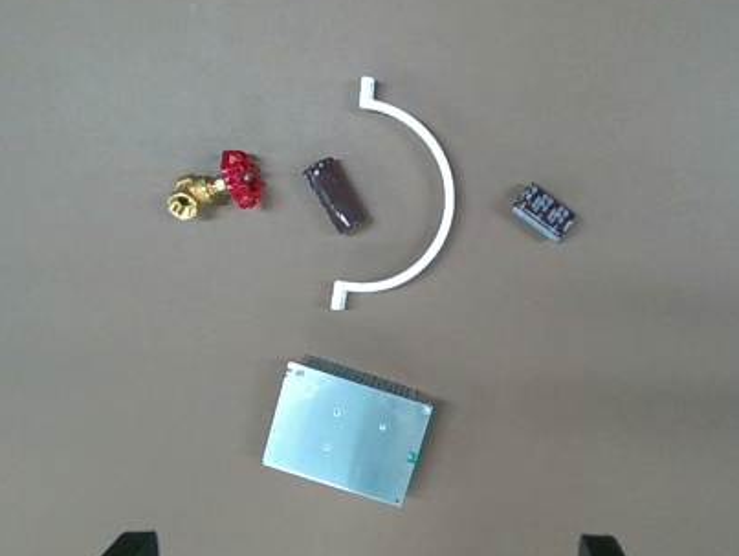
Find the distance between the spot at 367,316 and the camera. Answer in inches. Roughly 25.3 inches.
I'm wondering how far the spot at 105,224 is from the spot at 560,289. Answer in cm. Roughly 41.4 centimeters.
